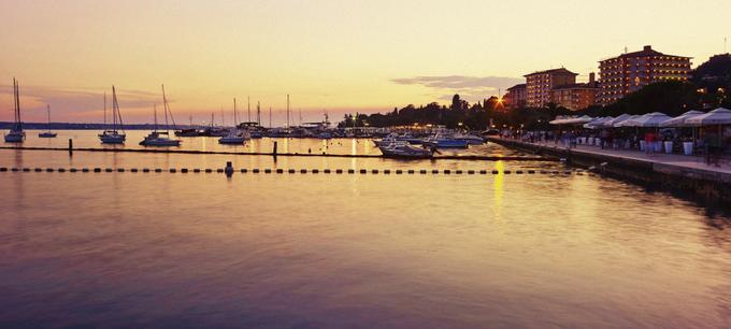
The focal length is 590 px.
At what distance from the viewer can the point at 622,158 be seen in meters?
35.1

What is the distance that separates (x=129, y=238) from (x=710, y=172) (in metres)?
22.1

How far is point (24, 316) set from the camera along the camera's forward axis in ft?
34.3

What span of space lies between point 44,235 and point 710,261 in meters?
18.6

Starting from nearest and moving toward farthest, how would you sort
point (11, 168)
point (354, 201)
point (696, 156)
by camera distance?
point (354, 201) < point (696, 156) < point (11, 168)

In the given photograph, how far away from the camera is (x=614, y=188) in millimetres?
30531

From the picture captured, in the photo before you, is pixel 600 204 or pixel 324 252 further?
pixel 600 204

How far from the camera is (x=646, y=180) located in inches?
1225

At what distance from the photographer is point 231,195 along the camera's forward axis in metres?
28.5

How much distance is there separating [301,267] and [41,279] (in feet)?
18.6

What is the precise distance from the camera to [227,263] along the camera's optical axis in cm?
1430

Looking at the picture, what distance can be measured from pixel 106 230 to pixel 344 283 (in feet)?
33.1

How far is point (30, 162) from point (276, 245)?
4533 centimetres

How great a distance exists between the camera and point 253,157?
199ft

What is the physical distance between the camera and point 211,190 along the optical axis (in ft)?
99.2

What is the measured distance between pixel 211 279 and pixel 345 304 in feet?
11.5

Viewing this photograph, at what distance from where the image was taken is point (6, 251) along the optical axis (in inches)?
621

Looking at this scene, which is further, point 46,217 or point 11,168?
point 11,168

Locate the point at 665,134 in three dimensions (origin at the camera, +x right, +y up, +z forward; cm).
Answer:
(2659, 262, 5241)

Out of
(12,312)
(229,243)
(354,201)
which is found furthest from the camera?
(354,201)

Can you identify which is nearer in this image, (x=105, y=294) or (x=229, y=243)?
(x=105, y=294)

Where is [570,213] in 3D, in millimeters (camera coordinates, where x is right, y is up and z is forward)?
(7755, -1852, 22422)

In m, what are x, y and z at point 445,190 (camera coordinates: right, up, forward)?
(4.04, -1.33, 29.86)
